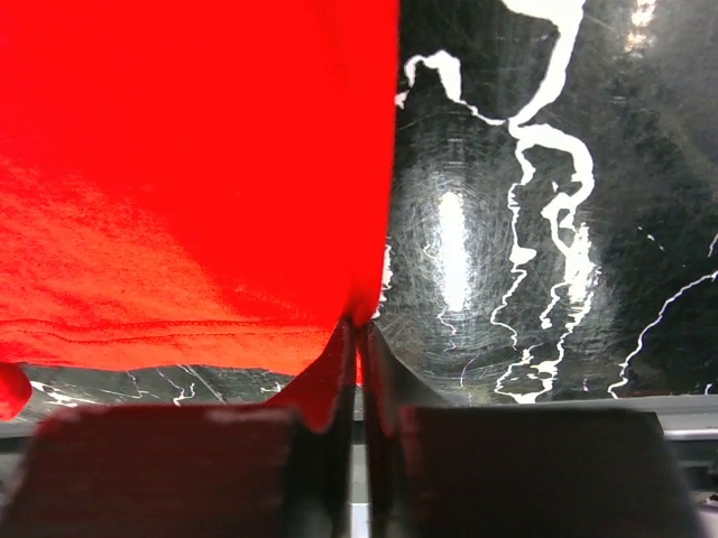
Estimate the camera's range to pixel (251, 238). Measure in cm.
Around 11.9 centimetres.

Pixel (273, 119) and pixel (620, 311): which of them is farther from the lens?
Farther: pixel (620, 311)

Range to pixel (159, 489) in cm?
Close to 3.0 centimetres.

